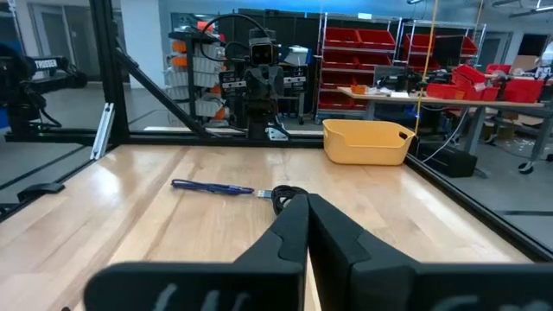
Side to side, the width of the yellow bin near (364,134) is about 0.194 meters.
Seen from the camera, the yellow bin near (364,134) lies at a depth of 0.737 meters.
